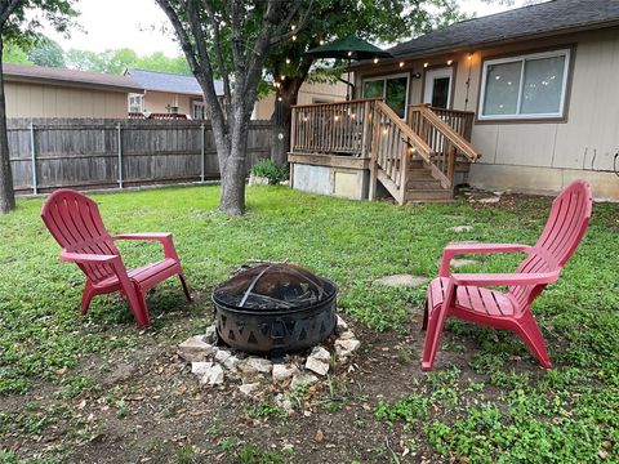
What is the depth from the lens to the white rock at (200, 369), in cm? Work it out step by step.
Edge pixels: (190, 365), (212, 365)
Real size across the view ≈ 13.2 cm
Size in pixels = 212 - 190 = 22 px
Focal length ≈ 470 px
Depth = focal length · real size / size in pixels = 470 · 13.2 / 22 = 282.0 cm
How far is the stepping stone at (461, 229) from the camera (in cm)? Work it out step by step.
Edge pixels: (449, 229), (473, 228)
Real size across the view ≈ 33.9 cm
Size in pixels = √((473 - 449)² + (229 - 228)²) = 24 px
Depth = focal length · real size / size in pixels = 470 · 33.9 / 24 = 663.9 cm
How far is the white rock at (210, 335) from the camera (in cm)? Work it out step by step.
Edge pixels: (211, 324), (213, 345)
Real size across the view ≈ 14.5 cm
Size in pixels = √((213 - 211)² + (345 - 324)²) = 21 px
Depth = focal length · real size / size in pixels = 470 · 14.5 / 21 = 324.5 cm
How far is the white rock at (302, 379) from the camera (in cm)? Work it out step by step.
Edge pixels: (290, 384), (318, 378)
Real size across the view ≈ 16.7 cm
Size in pixels = √((318 - 290)² + (384 - 378)²) = 29 px
Depth = focal length · real size / size in pixels = 470 · 16.7 / 29 = 270.7 cm
